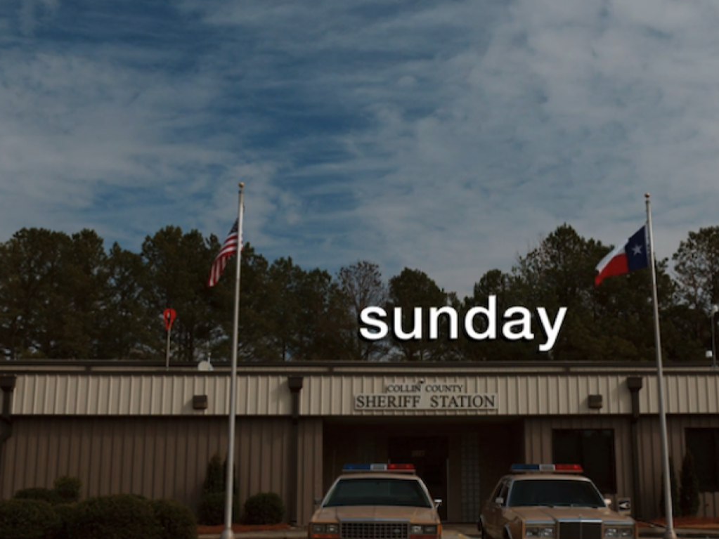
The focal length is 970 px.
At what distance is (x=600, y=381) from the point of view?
82.1 ft

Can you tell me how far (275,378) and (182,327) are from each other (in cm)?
2488

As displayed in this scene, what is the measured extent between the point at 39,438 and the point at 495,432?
1228cm

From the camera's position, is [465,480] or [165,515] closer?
[165,515]

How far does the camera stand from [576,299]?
162 feet

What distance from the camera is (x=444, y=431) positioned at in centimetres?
2775

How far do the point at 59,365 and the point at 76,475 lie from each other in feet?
23.2

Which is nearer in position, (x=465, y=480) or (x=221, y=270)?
(x=221, y=270)

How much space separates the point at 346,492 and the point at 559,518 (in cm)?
340

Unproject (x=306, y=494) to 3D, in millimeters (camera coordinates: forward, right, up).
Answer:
(24668, -1313, -5662)

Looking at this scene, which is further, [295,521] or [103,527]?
[295,521]

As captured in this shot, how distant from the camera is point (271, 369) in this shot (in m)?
26.0

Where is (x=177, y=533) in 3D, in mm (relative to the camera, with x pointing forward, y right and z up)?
(15625, -2831, -4147)

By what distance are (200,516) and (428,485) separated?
6.92 meters

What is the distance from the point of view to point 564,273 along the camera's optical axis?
1978 inches

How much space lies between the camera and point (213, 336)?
49.3 m

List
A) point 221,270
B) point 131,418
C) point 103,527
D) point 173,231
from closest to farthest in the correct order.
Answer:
point 103,527
point 221,270
point 131,418
point 173,231

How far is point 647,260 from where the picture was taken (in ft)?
66.7

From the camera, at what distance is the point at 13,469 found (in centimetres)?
2510

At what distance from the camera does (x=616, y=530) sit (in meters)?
13.6

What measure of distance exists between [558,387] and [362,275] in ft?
99.4

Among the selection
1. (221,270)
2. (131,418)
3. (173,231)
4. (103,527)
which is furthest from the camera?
(173,231)

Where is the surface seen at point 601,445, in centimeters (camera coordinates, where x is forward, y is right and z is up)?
(2515, 639, -465)
